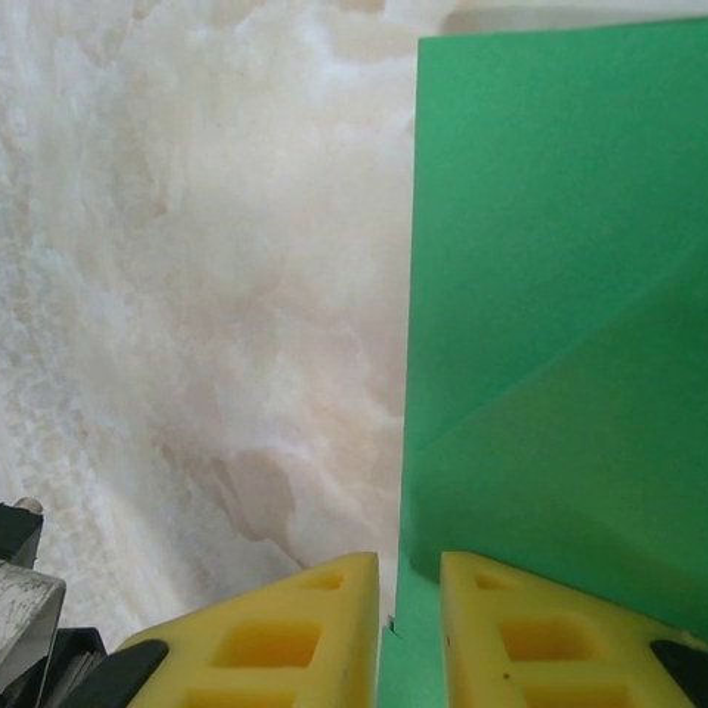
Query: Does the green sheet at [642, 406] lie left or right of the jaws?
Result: The answer is right.
